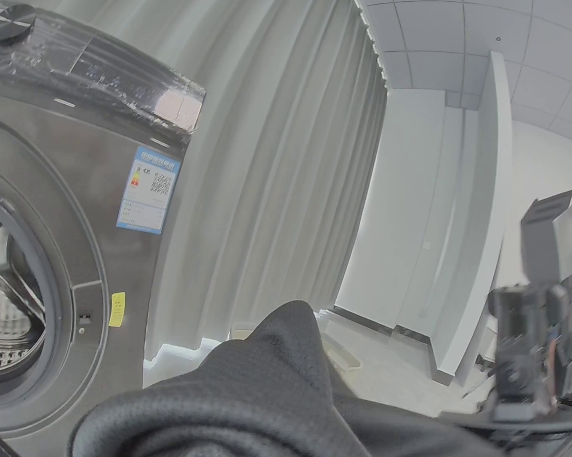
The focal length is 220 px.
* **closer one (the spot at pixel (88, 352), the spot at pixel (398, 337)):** the spot at pixel (88, 352)
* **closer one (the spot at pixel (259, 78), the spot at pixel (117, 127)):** the spot at pixel (117, 127)
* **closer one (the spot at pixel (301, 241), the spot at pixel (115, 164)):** the spot at pixel (115, 164)
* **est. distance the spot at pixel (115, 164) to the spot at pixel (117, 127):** 5 centimeters
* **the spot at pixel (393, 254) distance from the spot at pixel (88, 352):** 250 centimeters
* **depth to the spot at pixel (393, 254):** 224 centimeters
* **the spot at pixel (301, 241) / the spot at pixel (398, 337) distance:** 164 centimeters
